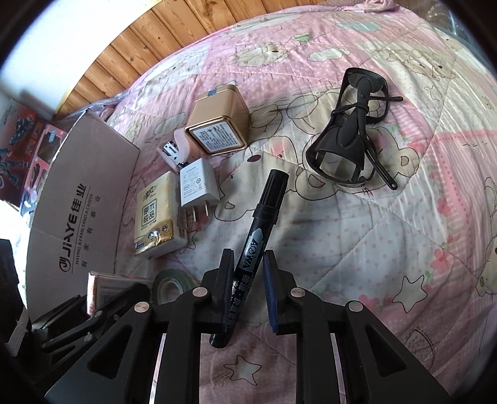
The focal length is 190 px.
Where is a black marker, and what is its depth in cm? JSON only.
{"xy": [257, 224], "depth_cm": 12.0}
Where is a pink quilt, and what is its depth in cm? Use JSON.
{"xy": [388, 248], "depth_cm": 10.0}
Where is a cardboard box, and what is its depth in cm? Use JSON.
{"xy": [83, 193], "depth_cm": 17.2}
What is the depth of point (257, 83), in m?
0.22
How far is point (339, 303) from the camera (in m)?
0.10
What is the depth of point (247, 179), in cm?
16.4
